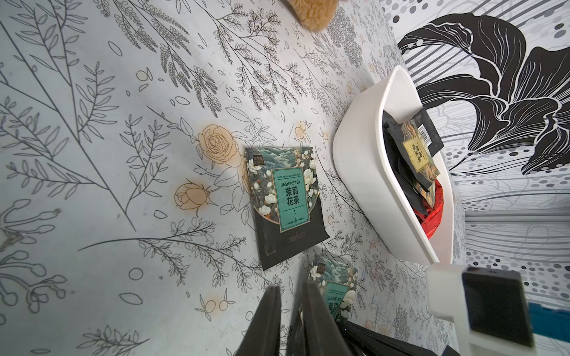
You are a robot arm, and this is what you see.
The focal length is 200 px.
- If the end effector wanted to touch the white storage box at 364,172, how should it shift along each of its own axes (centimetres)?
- Right by 7.7 cm, up by 0.2 cm, forward by 12.3 cm.
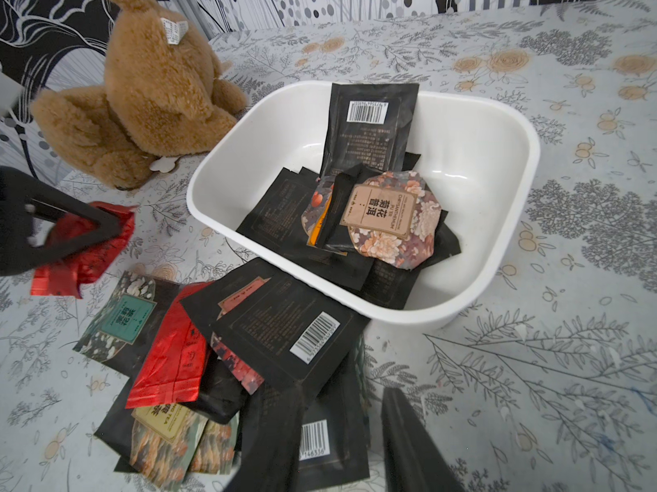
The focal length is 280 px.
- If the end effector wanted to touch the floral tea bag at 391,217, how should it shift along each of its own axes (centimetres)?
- Right by 3.4 cm, up by 1.6 cm, forward by 12.4 cm.
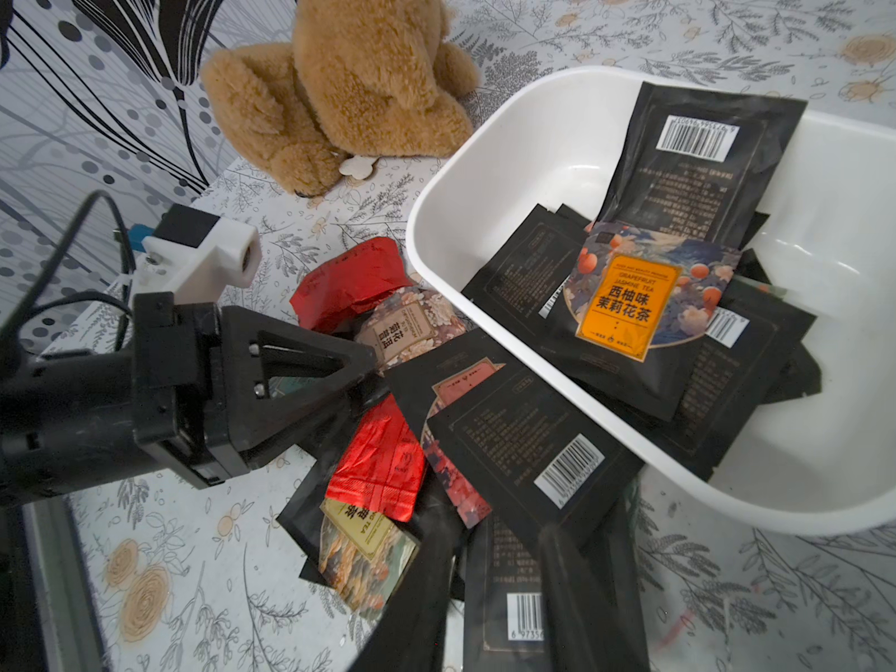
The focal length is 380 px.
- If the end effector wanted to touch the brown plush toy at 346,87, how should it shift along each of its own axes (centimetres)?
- Left by 12.2 cm, up by 11.9 cm, forward by 28.9 cm.
